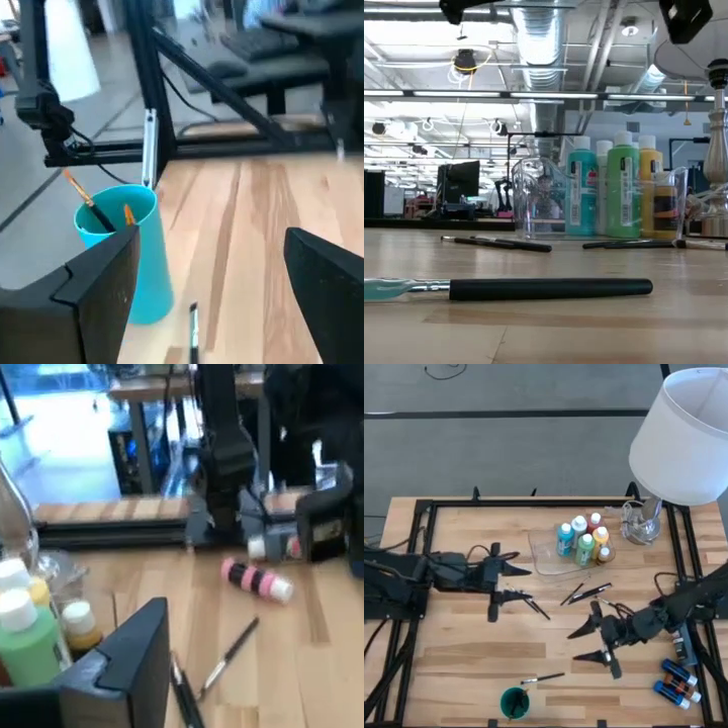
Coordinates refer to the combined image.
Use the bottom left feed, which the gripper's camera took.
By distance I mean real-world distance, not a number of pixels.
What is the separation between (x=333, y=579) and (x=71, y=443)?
3559 millimetres

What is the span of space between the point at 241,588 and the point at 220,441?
0.667 feet

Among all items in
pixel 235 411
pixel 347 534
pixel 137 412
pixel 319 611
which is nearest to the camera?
pixel 347 534

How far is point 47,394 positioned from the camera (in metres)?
4.446

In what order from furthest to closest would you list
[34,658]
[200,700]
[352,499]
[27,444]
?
1. [27,444]
2. [200,700]
3. [34,658]
4. [352,499]

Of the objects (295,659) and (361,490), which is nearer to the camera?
(361,490)

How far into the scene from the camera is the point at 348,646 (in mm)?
449

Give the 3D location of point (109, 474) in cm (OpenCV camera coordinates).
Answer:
(-51.7, -51.9, 304.5)

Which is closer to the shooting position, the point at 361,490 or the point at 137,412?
the point at 361,490

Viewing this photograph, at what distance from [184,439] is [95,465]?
2.631ft

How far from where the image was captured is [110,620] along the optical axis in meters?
0.546

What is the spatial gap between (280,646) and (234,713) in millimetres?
102

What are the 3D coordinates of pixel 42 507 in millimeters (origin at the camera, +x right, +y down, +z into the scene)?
(-281, -78, 864)

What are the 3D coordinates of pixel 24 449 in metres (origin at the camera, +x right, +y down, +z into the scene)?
(-1.362, -0.846, 3.733)

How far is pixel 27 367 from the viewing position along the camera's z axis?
171.08 inches

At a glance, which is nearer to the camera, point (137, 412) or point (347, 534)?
point (347, 534)

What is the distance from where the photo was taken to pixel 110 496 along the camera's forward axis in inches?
107.69

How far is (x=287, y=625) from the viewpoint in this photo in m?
0.492

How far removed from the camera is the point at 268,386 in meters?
0.377

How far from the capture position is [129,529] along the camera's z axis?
71.5 centimetres

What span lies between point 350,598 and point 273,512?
9.28 inches

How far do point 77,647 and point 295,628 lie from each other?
0.249m

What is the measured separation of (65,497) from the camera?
2.802 meters
